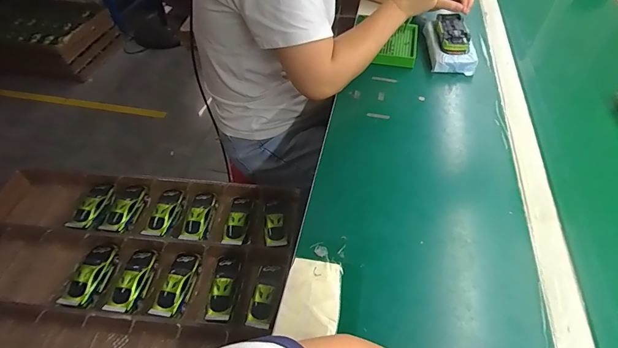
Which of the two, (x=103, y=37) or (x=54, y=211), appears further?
(x=103, y=37)

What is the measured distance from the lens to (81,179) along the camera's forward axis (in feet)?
3.132

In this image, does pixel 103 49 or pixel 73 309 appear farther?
pixel 103 49

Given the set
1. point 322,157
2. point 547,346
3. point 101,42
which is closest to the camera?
point 547,346

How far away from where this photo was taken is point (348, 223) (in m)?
0.498

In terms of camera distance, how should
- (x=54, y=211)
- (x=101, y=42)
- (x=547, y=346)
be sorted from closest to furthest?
(x=547, y=346)
(x=54, y=211)
(x=101, y=42)

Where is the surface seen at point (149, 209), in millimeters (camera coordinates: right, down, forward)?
(-349, 77, 805)

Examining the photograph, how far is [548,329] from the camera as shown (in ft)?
1.322

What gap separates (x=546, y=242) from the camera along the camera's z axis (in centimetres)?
47.6

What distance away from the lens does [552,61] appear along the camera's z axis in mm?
1388

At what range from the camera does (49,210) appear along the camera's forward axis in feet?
3.112

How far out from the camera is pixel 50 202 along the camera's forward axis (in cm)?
94.7

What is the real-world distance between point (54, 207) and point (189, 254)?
47.7 centimetres

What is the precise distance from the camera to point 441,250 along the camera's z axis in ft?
1.557

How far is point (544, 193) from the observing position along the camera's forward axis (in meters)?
0.525

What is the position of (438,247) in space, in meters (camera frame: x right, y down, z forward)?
(0.168, 0.095, 0.477)

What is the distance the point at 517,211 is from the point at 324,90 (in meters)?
0.356

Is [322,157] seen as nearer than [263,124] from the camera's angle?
Yes

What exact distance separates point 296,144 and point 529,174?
1.535ft

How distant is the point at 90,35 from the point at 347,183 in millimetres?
2259

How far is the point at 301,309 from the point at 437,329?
156mm

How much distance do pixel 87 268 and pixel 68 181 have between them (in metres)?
0.359

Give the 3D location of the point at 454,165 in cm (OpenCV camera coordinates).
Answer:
(22.6, -1.3, 56.9)
